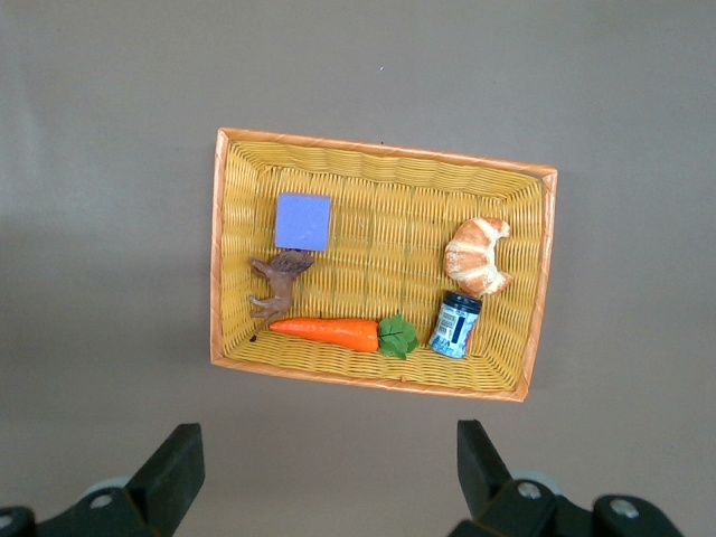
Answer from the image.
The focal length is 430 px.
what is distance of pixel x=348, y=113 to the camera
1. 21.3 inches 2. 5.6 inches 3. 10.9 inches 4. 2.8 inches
1

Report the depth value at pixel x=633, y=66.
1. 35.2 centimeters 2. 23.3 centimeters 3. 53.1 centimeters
3

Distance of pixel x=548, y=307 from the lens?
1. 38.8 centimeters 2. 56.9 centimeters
2

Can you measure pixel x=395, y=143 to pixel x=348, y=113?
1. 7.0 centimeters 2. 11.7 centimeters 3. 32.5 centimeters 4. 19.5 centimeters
1

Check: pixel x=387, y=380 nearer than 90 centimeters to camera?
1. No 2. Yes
2

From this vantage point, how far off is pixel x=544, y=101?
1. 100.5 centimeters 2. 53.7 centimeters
2

